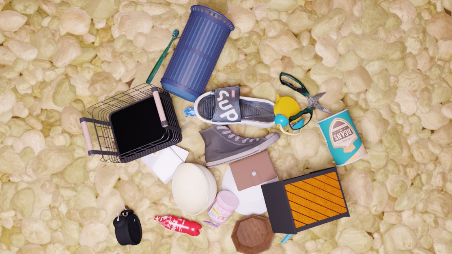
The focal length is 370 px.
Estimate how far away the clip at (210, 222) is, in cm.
112.2
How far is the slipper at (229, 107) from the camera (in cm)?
107.1
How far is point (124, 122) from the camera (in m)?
0.969
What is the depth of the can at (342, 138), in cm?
110.5
